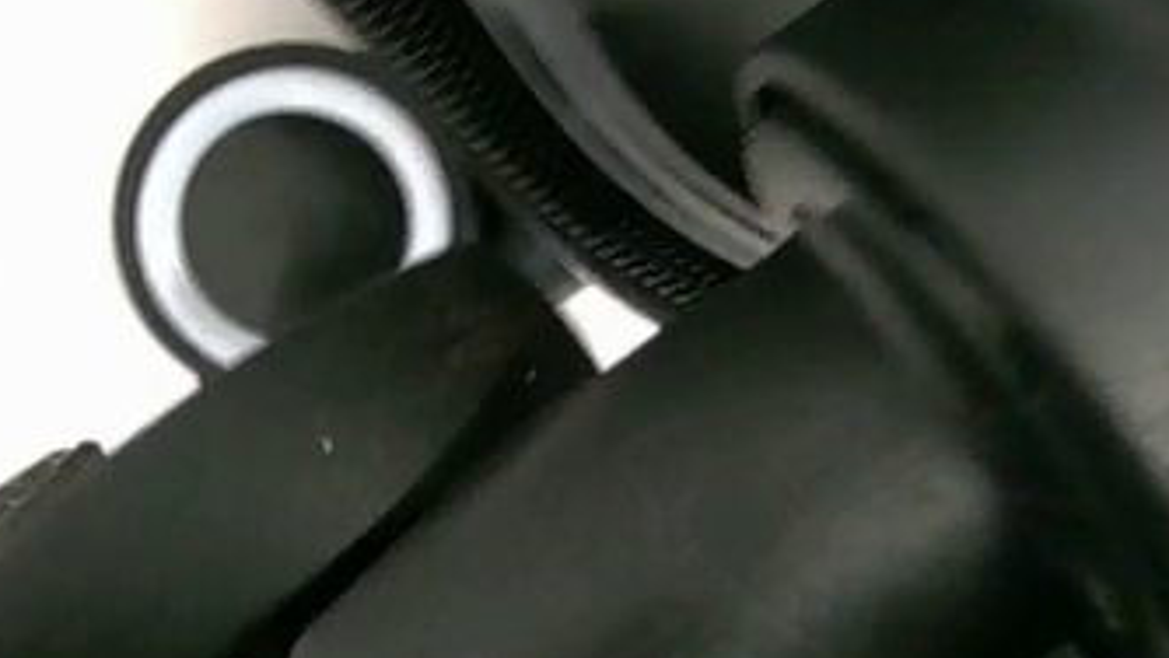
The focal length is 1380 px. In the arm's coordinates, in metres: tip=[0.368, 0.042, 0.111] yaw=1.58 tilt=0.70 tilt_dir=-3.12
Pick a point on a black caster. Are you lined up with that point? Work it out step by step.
Black caster: at (761, 635)
Spot straight below the gripper: (430, 487)
Offset right in the picture ≈ 0.022 m
Offset up in the picture ≈ 0.014 m, ignoring height (the point only appears below the landing spot because of the viewpoint)
Picture right, in the arm's axes = (cos(yaw), sin(yaw)) = (cos(1.58), sin(1.58)) = (-0.009, 1.000)
Picture up, in the arm's axes = (-sin(yaw), cos(yaw)) = (-1.000, -0.009)
Move = offset right * picture right + offset up * picture up = 0.022 * (-0.009, 1.000) + 0.014 * (-1.000, -0.009) = (-0.014, 0.022) m
Goal = tip + move = (0.368, 0.042) + (-0.014, 0.022) = (0.354, 0.064) m
Length of the move = sqrt((-0.014)^2 + 0.022^2) = 0.026 m
Lined up (within 0.02 m)? 0.026 >= 0.02, so no
